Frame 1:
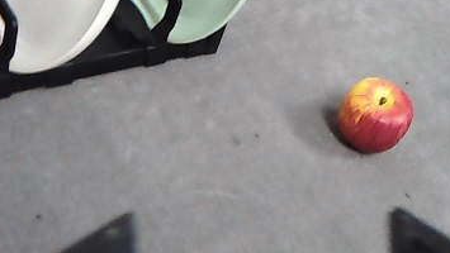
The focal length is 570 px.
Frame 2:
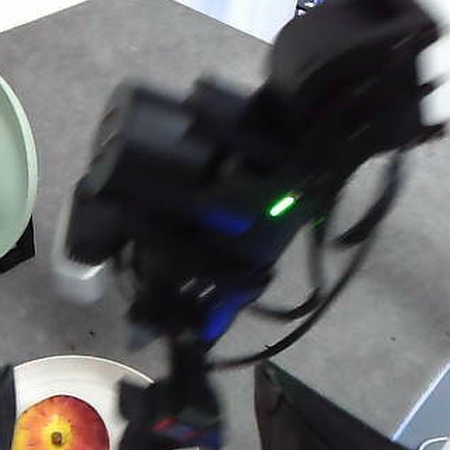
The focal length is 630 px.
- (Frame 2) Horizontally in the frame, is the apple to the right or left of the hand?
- left
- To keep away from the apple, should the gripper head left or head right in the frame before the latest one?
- left
